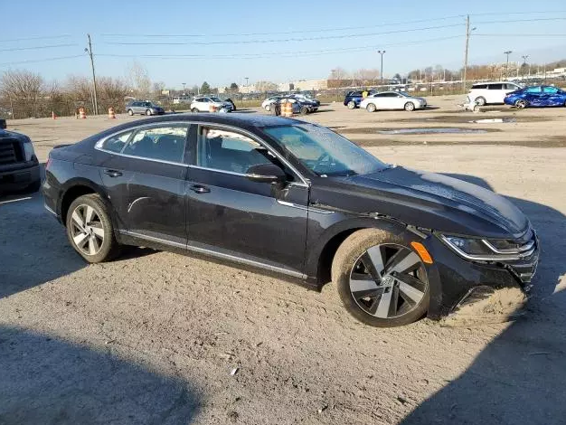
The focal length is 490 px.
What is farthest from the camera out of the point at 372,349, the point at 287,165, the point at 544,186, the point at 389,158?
the point at 389,158

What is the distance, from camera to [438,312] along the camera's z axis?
11.3 ft

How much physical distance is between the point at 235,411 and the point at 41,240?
13.7 ft

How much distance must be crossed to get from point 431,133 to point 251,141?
52.0ft

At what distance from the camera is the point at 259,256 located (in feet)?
13.3

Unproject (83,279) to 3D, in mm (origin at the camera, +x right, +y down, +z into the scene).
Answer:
(-1895, 640, 4689)

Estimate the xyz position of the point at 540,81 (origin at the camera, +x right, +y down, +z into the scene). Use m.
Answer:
(38.57, -19.59, 73.77)

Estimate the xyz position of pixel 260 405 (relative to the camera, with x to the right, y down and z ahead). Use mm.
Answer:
(-126, 1101, 2809)

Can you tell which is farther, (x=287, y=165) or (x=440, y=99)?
(x=440, y=99)

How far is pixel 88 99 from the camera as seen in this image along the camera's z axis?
66688 millimetres

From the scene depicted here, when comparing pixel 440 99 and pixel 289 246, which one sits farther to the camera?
pixel 440 99

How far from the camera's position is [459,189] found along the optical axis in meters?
4.26

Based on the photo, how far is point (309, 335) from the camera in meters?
3.61

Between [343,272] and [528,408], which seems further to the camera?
[343,272]

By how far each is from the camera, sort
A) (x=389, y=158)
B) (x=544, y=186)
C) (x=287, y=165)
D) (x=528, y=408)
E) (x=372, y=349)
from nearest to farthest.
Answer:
(x=528, y=408) → (x=372, y=349) → (x=287, y=165) → (x=544, y=186) → (x=389, y=158)

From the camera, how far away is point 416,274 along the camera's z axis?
3.51 metres

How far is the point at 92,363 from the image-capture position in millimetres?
3227

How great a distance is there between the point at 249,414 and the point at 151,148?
291cm

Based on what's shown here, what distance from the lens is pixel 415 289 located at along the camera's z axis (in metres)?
3.51

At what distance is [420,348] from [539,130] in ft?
59.2

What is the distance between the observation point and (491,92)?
36335 mm

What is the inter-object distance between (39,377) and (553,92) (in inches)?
1469

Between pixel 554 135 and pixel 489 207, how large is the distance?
50.6 ft
